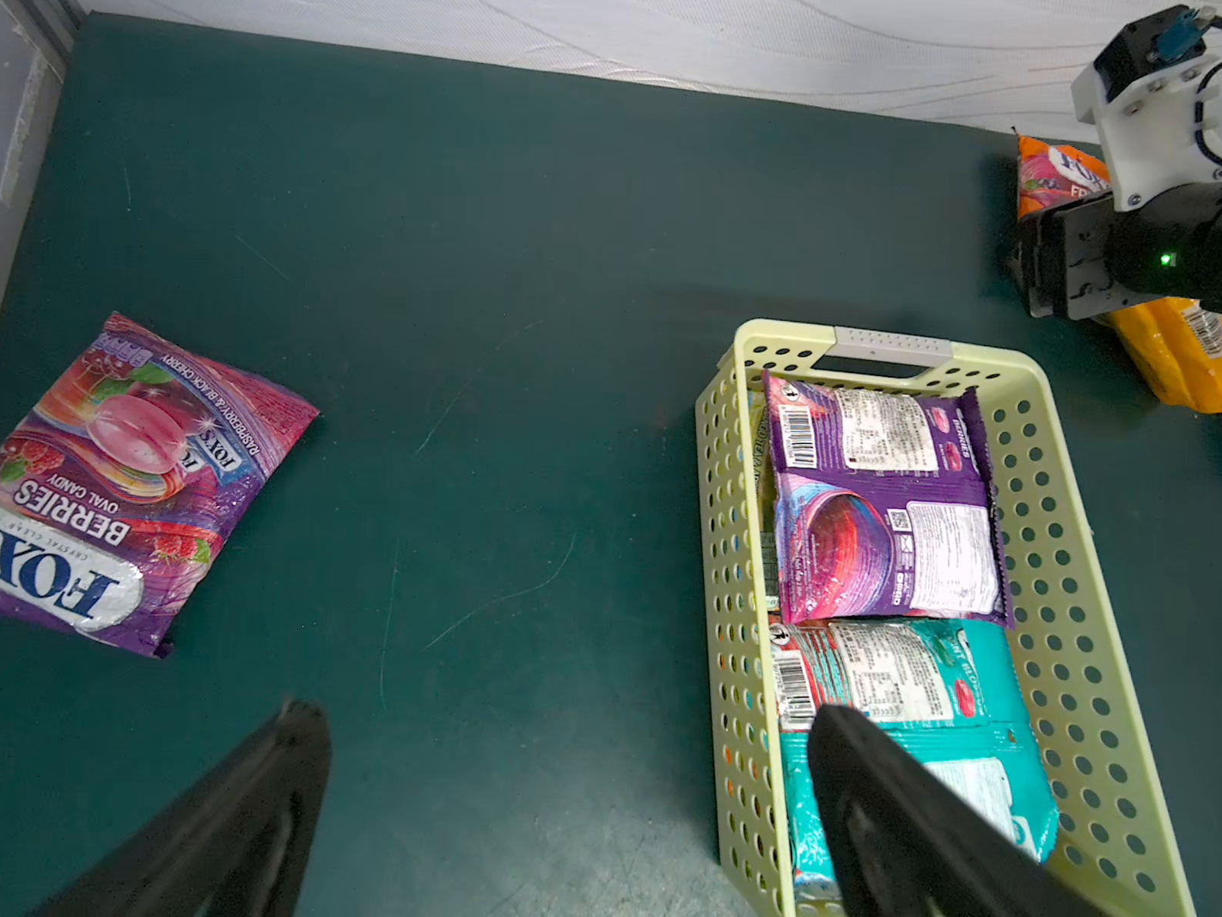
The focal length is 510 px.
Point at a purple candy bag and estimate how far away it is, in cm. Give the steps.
Position in the image: (85, 526)
Endpoints: (8, 436), (210, 563)
Span in pixels = sqrt((210 - 8)**2 + (563 - 436)**2) = 239 px
True span ~ 11.8 cm
Distance from the camera = focal length * true span / span in pixels = 510 * 11.8 / 239 = 25.2 cm
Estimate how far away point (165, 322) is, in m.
0.322
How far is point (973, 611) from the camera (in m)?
0.296
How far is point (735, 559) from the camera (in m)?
0.282
